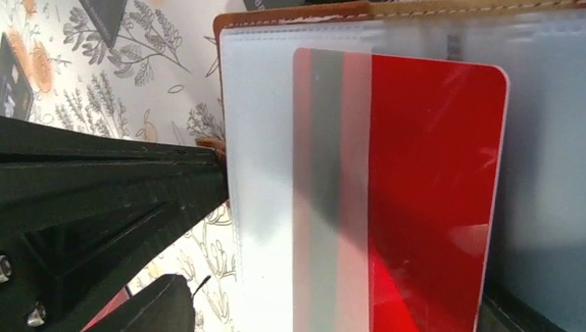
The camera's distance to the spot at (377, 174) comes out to 9 cm.
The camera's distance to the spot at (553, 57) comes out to 7 cm.
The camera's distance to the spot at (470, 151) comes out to 7 cm.
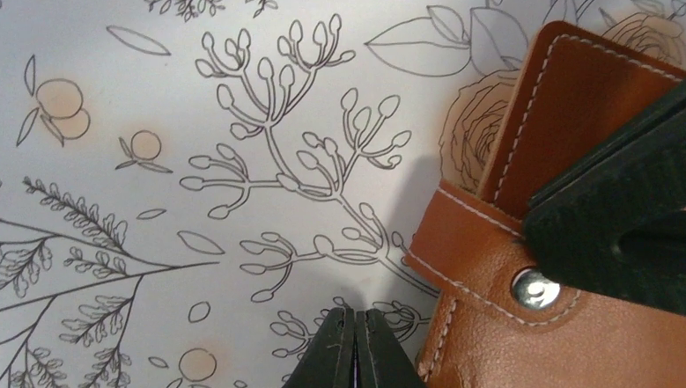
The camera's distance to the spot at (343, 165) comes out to 9 cm.
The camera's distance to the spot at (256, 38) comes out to 9 cm.
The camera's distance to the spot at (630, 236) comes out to 7 cm.
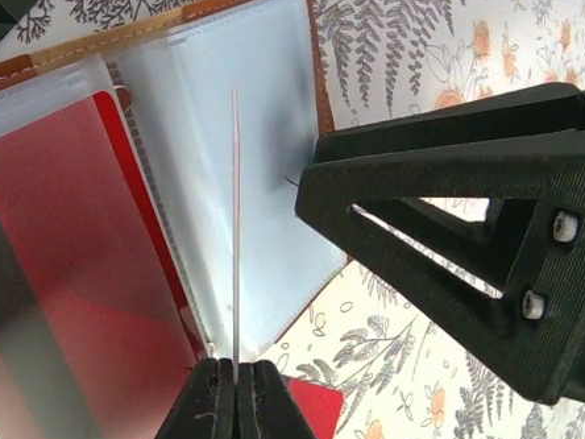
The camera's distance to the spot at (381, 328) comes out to 24 cm.
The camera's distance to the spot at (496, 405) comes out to 35 cm.
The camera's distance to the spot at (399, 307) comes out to 25 cm.
